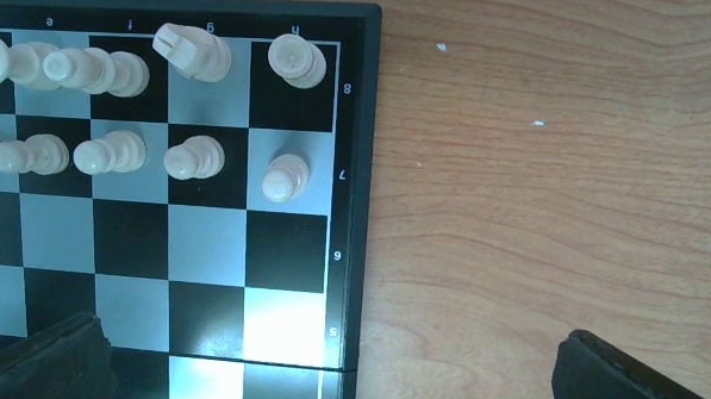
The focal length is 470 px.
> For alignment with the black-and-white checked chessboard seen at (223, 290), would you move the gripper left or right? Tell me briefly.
Hmm, left.
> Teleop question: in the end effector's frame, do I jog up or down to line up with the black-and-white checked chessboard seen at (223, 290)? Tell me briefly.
Go down.
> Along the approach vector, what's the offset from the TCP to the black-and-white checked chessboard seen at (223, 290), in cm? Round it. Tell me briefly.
About 8 cm, forward only.
